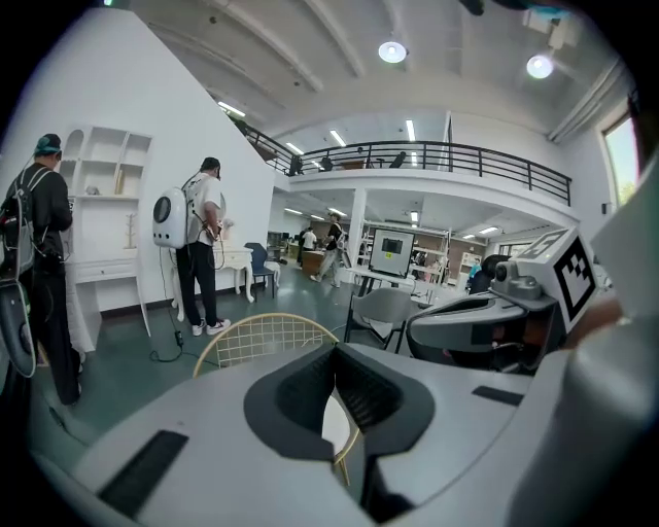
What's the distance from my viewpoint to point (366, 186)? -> Point (366, 186) sits 330.8 centimeters from the camera.
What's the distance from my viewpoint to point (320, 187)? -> Point (320, 187) sits 387.9 centimeters from the camera.
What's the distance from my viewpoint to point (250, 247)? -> Point (250, 247) sits 229.7 centimeters from the camera.
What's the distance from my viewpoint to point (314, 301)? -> Point (314, 301) sits 251.4 centimeters from the camera.
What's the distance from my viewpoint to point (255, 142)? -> Point (255, 142) sits 325.5 centimeters from the camera.
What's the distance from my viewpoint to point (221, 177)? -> Point (221, 177) sits 167.9 centimeters from the camera.
